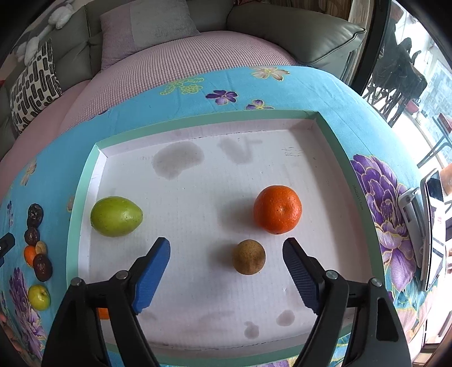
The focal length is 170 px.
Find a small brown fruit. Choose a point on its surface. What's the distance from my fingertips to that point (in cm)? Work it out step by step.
Where the fingertips would meet: pixel (226, 241), depth ≈ 12.9 cm
Small brown fruit: pixel (249, 257), depth ≈ 11.9 cm
Forward = object depth - fingertip depth = 11.9 - 12.9 = -1.0 cm
Right of the fingertips ≈ 1.6 cm
Down from the fingertips ≈ 0.9 cm
Distance = sqrt(forward^2 + right^2 + down^2) = sqrt((-1.0)^2 + 1.6^2 + 0.9^2) = 2.1 cm
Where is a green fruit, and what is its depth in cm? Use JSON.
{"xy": [116, 216], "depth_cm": 12.7}
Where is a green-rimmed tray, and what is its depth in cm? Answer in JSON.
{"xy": [85, 198], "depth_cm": 15.6}
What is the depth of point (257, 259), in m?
0.118
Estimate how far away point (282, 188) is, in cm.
13.0
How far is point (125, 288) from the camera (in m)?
0.061
